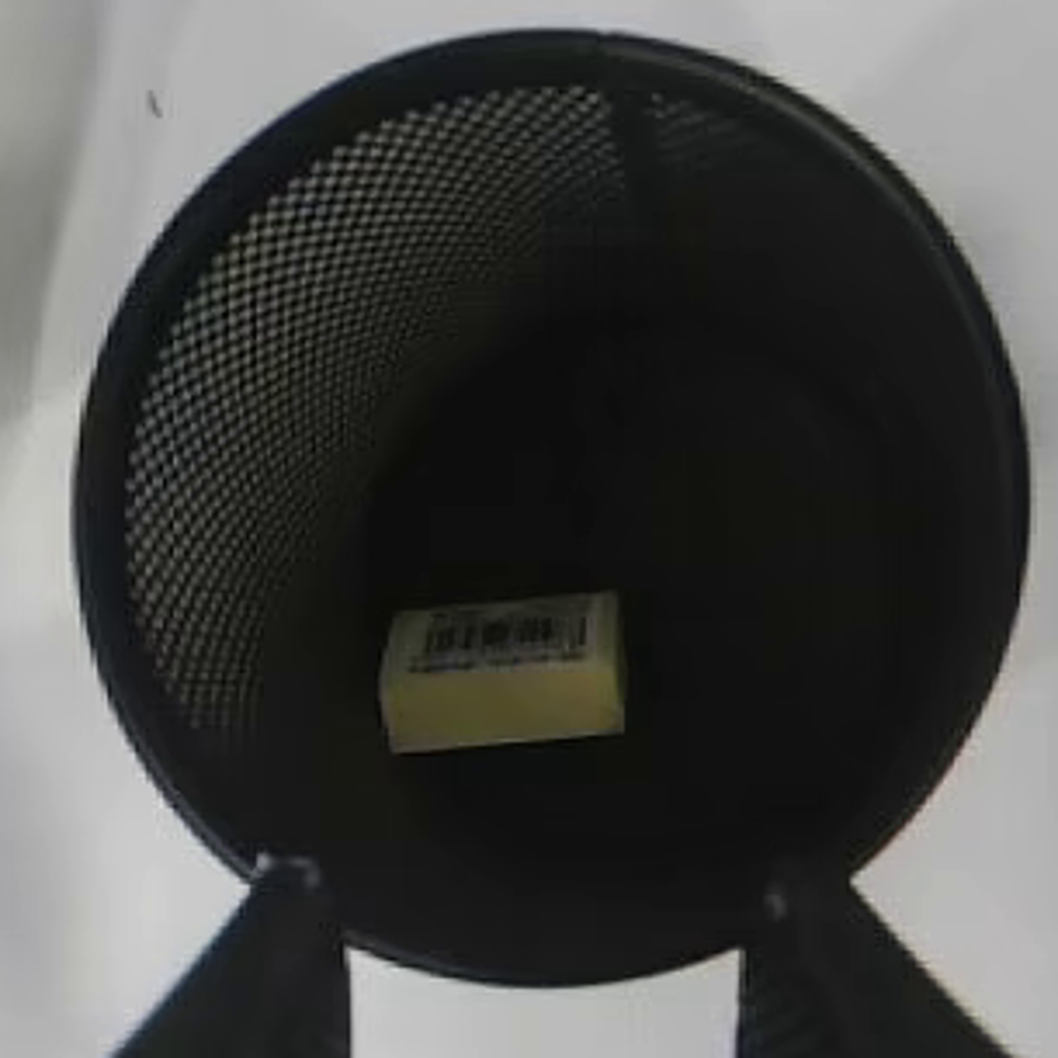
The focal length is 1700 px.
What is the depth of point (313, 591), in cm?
21.5
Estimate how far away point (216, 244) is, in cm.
15.3
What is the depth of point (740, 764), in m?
0.24
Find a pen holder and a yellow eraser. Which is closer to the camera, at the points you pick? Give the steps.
Pen holder: at (182, 359), depth ≈ 15.9 cm
Yellow eraser: at (508, 671), depth ≈ 22.0 cm
Depths: 15.9 < 22.0
Closer: pen holder
